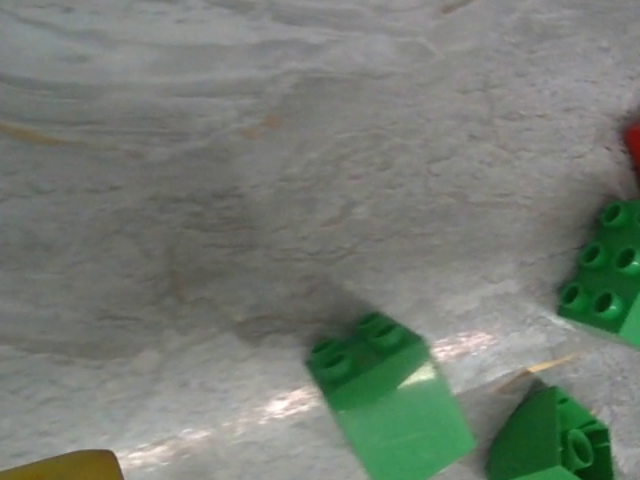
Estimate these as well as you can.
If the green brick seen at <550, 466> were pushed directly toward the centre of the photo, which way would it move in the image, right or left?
Left

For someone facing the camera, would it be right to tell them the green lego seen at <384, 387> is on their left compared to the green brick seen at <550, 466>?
No

